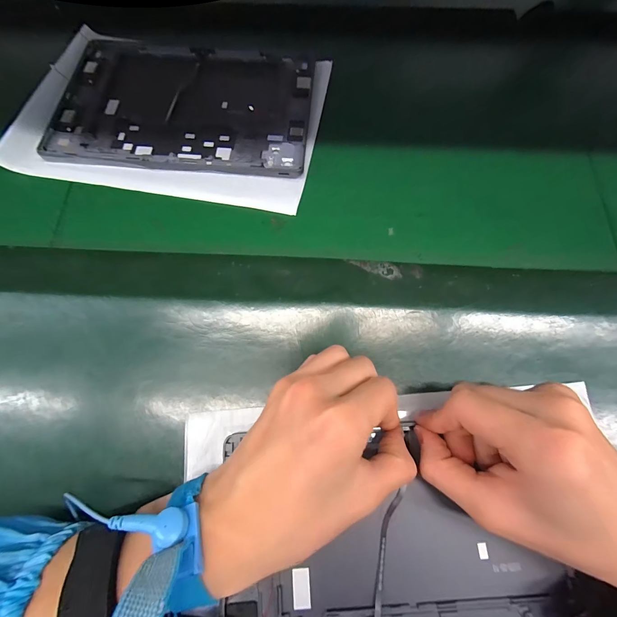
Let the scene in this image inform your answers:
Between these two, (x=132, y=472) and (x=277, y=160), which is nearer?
(x=132, y=472)

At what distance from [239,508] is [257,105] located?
0.352 metres

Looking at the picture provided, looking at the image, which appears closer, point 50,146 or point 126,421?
point 126,421

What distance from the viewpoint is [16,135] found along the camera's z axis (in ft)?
0.942

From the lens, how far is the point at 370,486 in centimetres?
16.3

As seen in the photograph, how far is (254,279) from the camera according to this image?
24.4 cm

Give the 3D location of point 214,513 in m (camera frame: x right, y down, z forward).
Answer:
(-0.048, 0.105, 0.154)

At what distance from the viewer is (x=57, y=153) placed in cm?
29.0

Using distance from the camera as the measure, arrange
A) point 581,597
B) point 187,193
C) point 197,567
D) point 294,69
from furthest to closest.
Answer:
point 294,69
point 187,193
point 581,597
point 197,567

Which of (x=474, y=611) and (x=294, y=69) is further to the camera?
(x=294, y=69)

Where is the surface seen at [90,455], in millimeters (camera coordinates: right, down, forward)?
(-151, 102, 208)

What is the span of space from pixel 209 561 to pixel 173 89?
406 millimetres

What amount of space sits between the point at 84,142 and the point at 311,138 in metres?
0.223

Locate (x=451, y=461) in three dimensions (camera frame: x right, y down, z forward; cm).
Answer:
(8.5, 9.1, 17.9)

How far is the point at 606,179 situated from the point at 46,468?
1.722 feet

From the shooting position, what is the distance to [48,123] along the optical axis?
297 millimetres

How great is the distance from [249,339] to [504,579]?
226mm

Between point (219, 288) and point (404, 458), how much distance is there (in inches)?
7.04

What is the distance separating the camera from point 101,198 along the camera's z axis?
28.2cm

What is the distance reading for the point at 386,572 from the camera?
18.9cm

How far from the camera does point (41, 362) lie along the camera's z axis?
0.758 feet

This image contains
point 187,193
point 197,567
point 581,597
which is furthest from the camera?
point 187,193

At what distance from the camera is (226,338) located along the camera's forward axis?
0.232 metres
